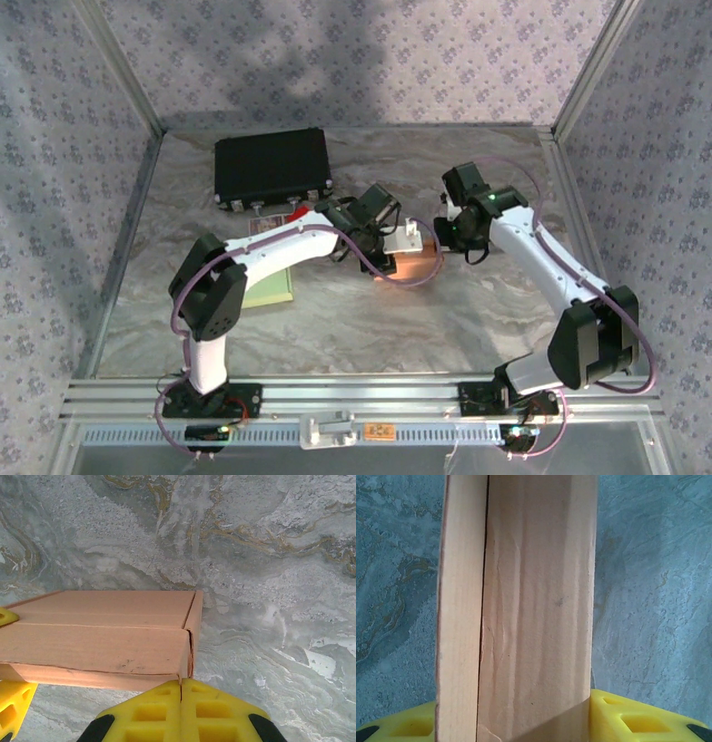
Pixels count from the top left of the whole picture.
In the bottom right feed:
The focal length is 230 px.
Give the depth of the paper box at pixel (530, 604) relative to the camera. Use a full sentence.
The image puts the paper box at pixel (530, 604) at a depth of 3.0 inches.
